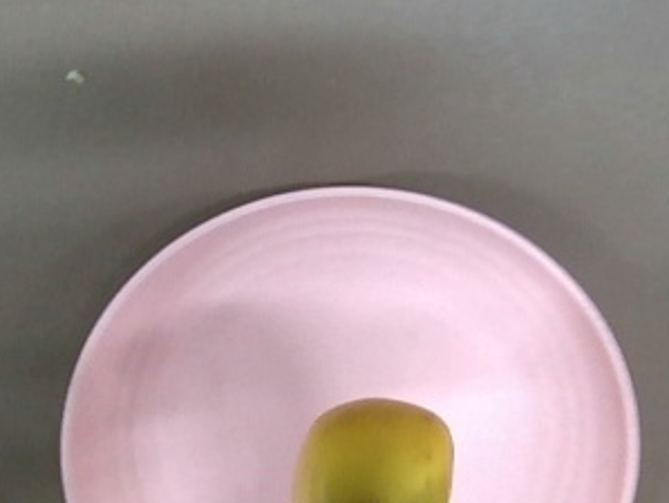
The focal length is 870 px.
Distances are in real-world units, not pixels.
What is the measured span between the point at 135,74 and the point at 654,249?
18.9 centimetres

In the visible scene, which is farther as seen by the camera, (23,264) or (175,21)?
(23,264)

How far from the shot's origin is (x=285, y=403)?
12.33 inches

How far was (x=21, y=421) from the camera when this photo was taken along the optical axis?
326mm

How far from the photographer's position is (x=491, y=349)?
0.998 feet

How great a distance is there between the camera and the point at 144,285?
0.293m

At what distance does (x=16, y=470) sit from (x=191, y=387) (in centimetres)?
7.6

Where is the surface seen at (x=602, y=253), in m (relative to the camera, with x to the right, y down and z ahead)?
(0.096, 0.001, 0.301)

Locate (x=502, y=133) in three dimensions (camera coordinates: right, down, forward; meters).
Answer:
(0.058, -0.041, 0.293)

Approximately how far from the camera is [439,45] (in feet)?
0.941

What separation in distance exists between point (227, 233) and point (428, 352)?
8.2 centimetres

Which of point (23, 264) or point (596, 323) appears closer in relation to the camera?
point (596, 323)

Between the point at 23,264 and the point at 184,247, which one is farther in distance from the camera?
the point at 23,264

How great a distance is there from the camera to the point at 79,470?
0.309 meters

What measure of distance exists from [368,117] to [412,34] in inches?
1.23

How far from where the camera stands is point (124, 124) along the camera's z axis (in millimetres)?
298

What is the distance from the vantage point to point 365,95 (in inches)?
11.48

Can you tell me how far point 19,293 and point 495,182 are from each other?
17.1 centimetres

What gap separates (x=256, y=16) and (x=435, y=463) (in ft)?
0.580

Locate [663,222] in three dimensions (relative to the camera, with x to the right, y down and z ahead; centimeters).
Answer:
(11.7, -1.0, 29.7)

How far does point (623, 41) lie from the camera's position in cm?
28.3
